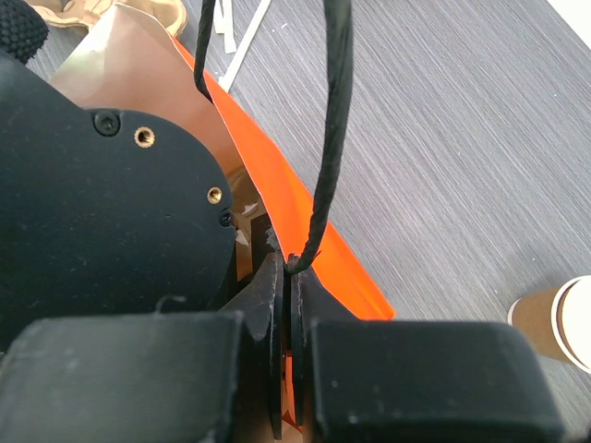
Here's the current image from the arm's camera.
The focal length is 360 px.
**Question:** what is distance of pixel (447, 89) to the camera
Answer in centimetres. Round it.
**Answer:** 48 centimetres.

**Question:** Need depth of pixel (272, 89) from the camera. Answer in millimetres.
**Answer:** 472 millimetres.

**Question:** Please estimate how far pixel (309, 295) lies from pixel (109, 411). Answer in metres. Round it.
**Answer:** 0.07 metres.

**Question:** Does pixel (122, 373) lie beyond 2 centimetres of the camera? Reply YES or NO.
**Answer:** YES.

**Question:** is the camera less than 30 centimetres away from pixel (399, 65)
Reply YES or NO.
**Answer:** NO.

